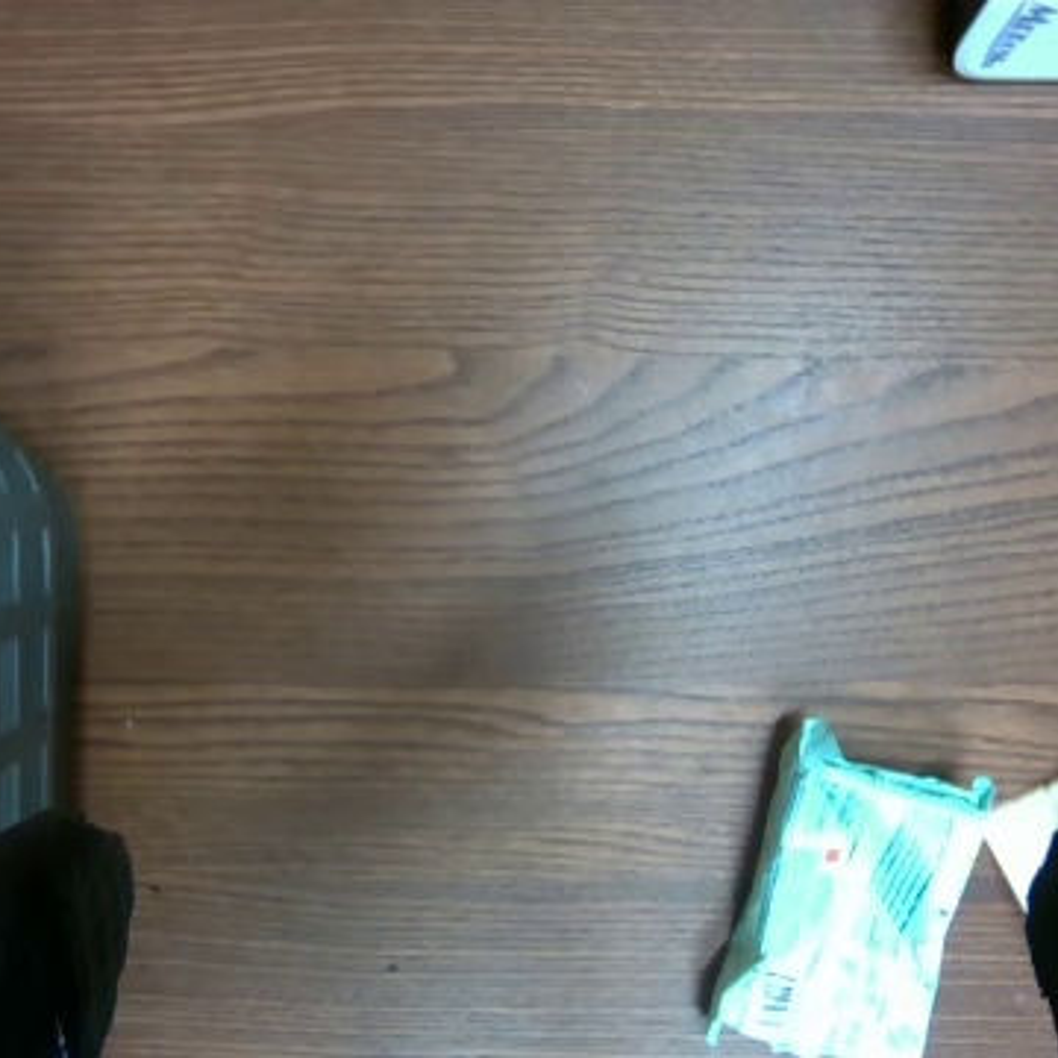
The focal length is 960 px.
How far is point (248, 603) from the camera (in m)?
0.34
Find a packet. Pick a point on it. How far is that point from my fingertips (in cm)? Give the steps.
Where the fingertips would meet: at (558, 869), depth ≈ 9.5 cm
Packet: at (874, 833), depth ≈ 32.5 cm
Forward = object depth - fingertip depth = 32.5 - 9.5 = 23.0 cm
Right of the fingertips ≈ 10.5 cm
Down from the fingertips ≈ 6.9 cm
Straight-line distance = sqrt(forward^2 + right^2 + down^2) = sqrt(23.0^2 + 10.5^2 + 6.9^2) = 26.2 cm
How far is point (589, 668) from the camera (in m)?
0.35
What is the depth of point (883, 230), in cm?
34.9
